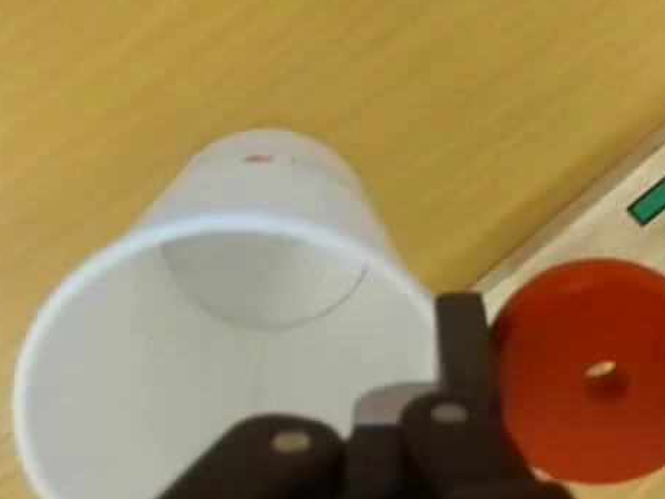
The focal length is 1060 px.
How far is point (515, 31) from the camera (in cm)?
29.6
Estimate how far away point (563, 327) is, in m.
0.159
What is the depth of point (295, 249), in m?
0.311
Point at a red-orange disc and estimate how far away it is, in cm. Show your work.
Location: (597, 330)
Endpoints: (590, 261), (624, 480)
Apparent span = sqrt((624 - 590)^2 + (480 - 261)^2) = 222 px
Real span ≈ 3.5 cm
Distance from the camera = focal length * real span / apparent span = 1060 * 3.5 / 222 = 16.7 cm
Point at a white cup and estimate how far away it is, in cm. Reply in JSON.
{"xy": [250, 311], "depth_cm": 31.9}
